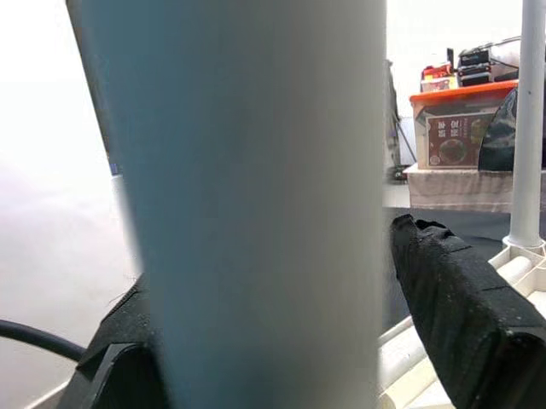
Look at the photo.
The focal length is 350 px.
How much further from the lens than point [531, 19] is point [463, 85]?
It's 73.0 centimeters farther away.
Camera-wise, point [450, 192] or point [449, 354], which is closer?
Point [449, 354].
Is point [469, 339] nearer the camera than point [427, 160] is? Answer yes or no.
Yes
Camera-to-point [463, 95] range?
115.1 centimeters, roughly.
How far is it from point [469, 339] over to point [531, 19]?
It's about 56.7 centimeters.
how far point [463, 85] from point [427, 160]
Estimated: 27.9 centimeters.
